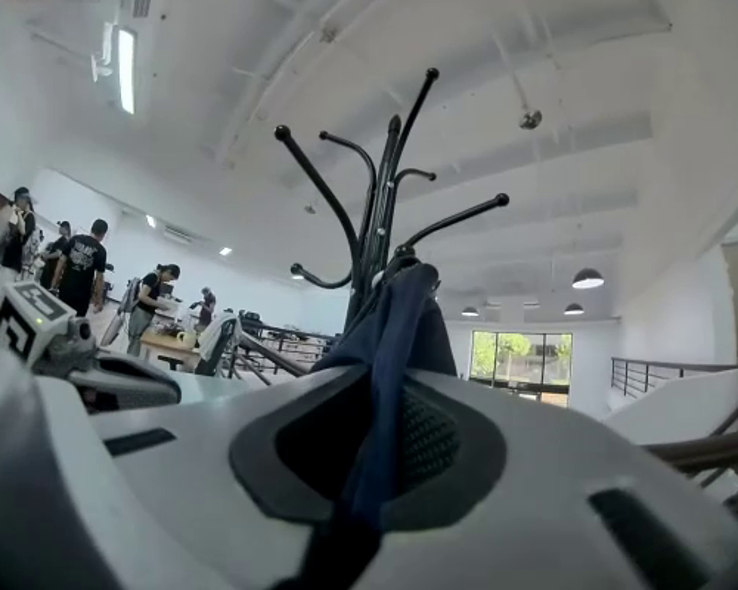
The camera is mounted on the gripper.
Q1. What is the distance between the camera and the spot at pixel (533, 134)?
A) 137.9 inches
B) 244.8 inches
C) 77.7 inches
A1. C

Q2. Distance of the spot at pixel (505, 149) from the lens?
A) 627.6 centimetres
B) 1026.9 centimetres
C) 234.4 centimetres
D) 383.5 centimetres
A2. C

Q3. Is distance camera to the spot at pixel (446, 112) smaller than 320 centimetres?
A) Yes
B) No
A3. A

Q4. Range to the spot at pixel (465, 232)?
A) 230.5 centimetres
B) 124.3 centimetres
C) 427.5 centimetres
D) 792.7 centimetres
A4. C

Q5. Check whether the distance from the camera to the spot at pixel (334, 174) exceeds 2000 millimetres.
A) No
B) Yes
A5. B

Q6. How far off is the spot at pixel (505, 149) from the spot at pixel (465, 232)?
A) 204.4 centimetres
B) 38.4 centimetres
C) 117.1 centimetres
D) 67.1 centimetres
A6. A

